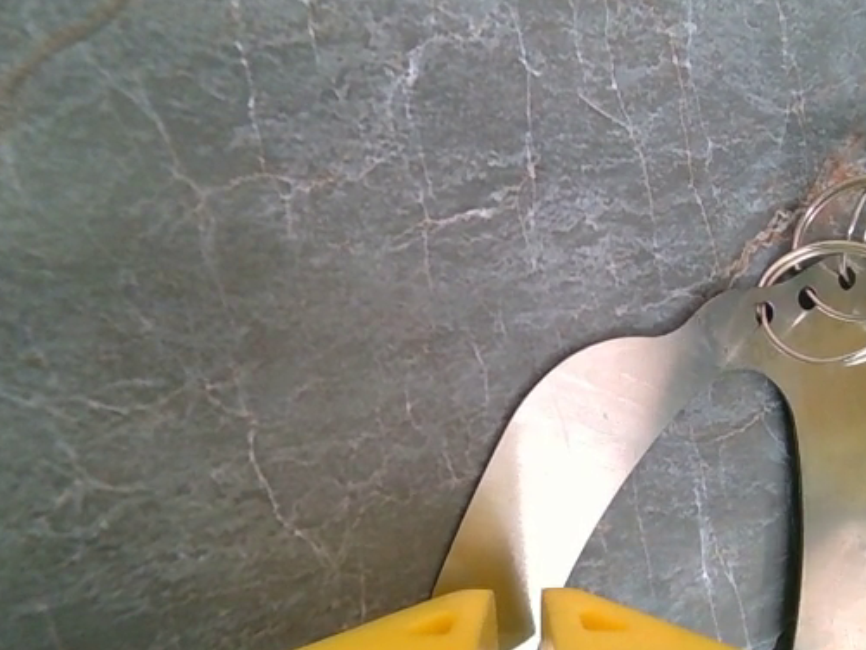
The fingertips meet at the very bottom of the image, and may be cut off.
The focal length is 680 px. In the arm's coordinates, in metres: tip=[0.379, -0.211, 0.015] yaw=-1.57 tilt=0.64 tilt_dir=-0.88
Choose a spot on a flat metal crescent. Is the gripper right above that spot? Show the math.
Flat metal crescent: pixel (567, 453)
Going straight down, the gripper lands at: (509, 615)
Offset right in the image: about 0.010 m
Offset up in the image: about 0.022 m
Image right, in the arm's axes = (cos(yaw), sin(yaw)) = (cos(-1.57), sin(-1.57)) = (0.001, -1.000)
Image up, in the arm's axes = (-sin(yaw), cos(yaw)) = (1.000, 0.001)
Move = offset right * image right + offset up * image up = 0.010 * (0.001, -1.000) + 0.022 * (1.000, 0.001) = (0.022, -0.010) m
Target = tip + move = (0.379, -0.211) + (0.022, -0.010) = (0.401, -0.221) m
Length of the move = sqrt(0.022^2 + (-0.010)^2) = 0.024 m
Lined up (within 0.02 m)? 0.024 >= 0.02, so no
